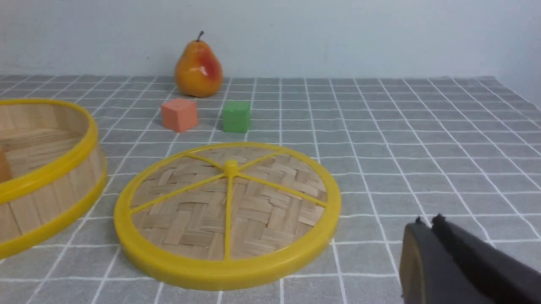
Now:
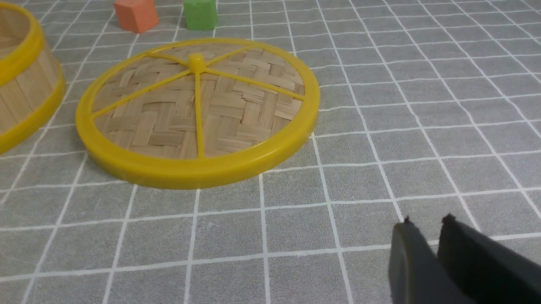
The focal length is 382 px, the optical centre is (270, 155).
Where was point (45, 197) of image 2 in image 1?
[77, 288]
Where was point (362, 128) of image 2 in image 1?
[380, 238]
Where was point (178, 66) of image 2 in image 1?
[213, 169]
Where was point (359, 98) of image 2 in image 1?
[378, 206]
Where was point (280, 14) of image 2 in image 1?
[307, 122]
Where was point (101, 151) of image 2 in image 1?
[135, 246]
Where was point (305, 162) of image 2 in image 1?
[325, 269]
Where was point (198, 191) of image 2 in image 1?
[221, 293]
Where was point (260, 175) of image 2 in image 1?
[281, 279]
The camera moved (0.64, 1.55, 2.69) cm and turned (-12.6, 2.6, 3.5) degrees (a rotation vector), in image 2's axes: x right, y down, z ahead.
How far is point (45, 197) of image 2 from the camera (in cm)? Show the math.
In image 1: (77, 288)
Lens distortion: small
Corrected for the turn = (77, 288) rotated by (12.6, -2.6, -3.5) degrees = (72, 213)
Shift in x = 72 - 45 = 27 px
Pixels from centre = 72 - 270 = -198 px
Depth = (focal length * move right - pixels from centre * move ahead) / shift = (382 * 0.64 - (-198) * 2.69) / 27 = (244.48 - (-532.62)) / 27 = 777.1 / 27 = 28.8 cm
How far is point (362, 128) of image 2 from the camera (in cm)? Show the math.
In image 1: (380, 238)
Lens distortion: small
Corrected for the turn = (380, 238) rotated by (12.6, -2.6, -3.5) degrees = (361, 146)
Shift in y = 146 - 128 = 18 px
Pixels from centre = 146 - 155 = -9 px
Depth = (focal length * move down - pixels from centre * move ahead) / shift = (382 * 1.55 - (-9) * 2.69) / 18 = (592.1 - (-24.21)) / 18 = 616.31 / 18 = 34.2 cm
